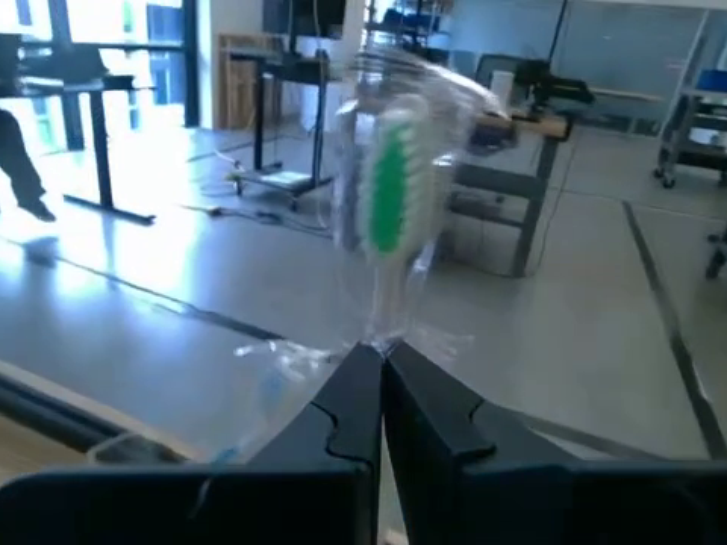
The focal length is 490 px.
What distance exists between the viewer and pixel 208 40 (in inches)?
180.59

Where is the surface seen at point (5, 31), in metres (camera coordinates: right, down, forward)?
(-1.644, -1.109, 2.146)

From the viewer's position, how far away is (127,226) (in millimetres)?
2799

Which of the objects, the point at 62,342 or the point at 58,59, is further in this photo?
the point at 58,59

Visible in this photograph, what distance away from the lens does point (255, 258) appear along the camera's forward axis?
2.607 m

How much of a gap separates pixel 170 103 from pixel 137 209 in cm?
206.0

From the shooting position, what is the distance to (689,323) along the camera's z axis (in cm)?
245.6

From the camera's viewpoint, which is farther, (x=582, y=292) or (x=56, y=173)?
(x=56, y=173)

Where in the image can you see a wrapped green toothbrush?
[388,197]

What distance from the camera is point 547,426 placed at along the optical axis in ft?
5.483

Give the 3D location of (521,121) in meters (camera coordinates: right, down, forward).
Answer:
(0.858, -0.821, 2.709)

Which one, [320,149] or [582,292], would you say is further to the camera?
[320,149]

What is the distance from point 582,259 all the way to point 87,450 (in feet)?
10.337

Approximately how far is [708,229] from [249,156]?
12.185 ft

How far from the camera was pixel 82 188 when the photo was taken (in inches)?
126.07

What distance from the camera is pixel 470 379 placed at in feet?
6.132

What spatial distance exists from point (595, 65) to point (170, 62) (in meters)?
3.777

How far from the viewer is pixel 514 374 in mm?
1929
